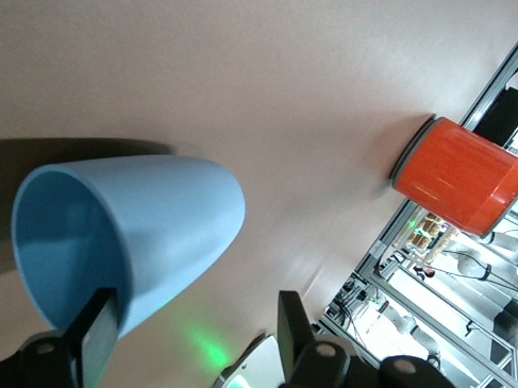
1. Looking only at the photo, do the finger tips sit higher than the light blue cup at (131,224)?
No.
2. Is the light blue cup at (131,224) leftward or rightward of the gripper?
Left.
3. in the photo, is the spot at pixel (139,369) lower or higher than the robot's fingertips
Lower.
